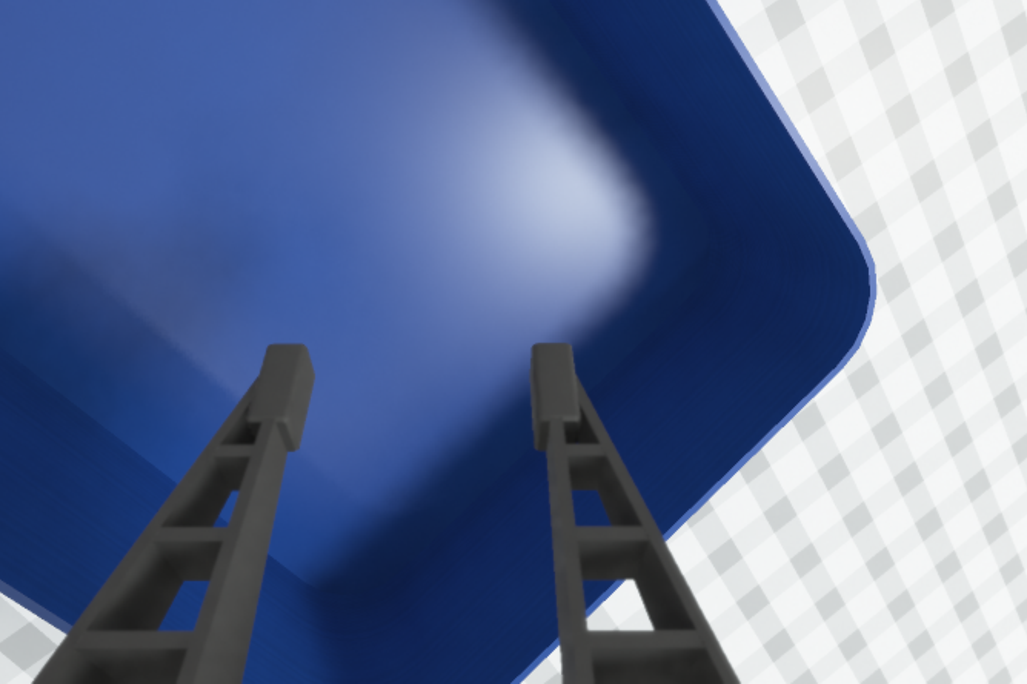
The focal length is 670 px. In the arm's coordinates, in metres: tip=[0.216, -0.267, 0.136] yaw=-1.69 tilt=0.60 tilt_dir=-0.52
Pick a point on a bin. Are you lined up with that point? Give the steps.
Bin: pixel (362, 206)
Where the gripper would land if it went straight down: (364, 249)
Gap right in the image ~ 0.000 m
Gap up in the image ~ 0.012 m
Image right, in the arm's axes = (cos(yaw), sin(yaw)) = (cos(-1.69), sin(-1.69)) = (-0.119, -0.993)
Image up, in the arm's axes = (-sin(yaw), cos(yaw)) = (0.993, -0.119)
Move = gap right * image right + gap up * image up = 0.000 * (-0.119, -0.993) + 0.012 * (0.993, -0.119) = (0.012, -0.001) m
Target = tip + move = (0.216, -0.267) + (0.012, -0.001) = (0.228, -0.268) m
Distance to move = sqrt(0.012**2 + (-0.001)**2) = 0.012 m
Lined up (within 0.02 m)? 0.012 < 0.02, so yes
